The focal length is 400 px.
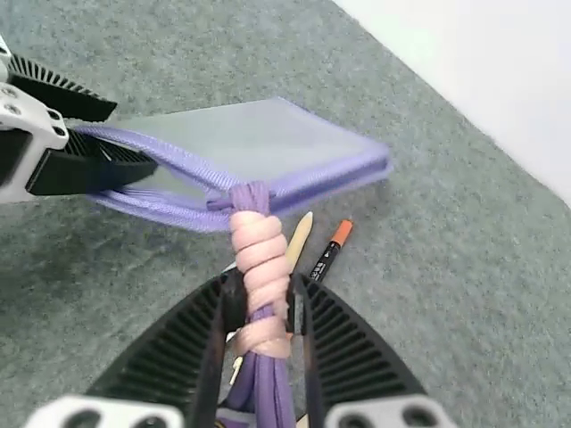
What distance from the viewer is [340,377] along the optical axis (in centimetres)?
8.7

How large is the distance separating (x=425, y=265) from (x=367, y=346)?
0.275 metres

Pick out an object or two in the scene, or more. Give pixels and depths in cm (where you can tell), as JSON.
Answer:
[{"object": "pencil", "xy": [299, 235], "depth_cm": 31.7}, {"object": "orange-capped pen", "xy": [329, 251], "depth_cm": 32.2}, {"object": "purple translucent pouch", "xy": [251, 144]}]

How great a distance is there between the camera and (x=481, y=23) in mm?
424

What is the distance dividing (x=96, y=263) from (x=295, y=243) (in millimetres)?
139

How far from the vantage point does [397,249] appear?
35.3cm

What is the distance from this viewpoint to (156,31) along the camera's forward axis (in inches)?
14.99

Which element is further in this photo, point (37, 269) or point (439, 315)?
point (439, 315)

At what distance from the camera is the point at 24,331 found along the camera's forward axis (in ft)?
0.763

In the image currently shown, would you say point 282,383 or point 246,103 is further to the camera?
point 246,103

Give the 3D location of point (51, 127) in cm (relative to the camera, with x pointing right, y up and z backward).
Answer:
(-10.0, 3.6, -16.6)

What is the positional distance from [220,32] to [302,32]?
10.0cm

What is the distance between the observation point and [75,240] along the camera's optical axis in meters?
0.265

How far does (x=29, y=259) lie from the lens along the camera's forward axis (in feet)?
0.825

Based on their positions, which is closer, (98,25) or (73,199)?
(73,199)

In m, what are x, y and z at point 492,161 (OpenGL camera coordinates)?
(0.226, 0.060, -0.460)

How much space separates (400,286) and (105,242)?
0.748 ft

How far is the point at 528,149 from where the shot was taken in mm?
469
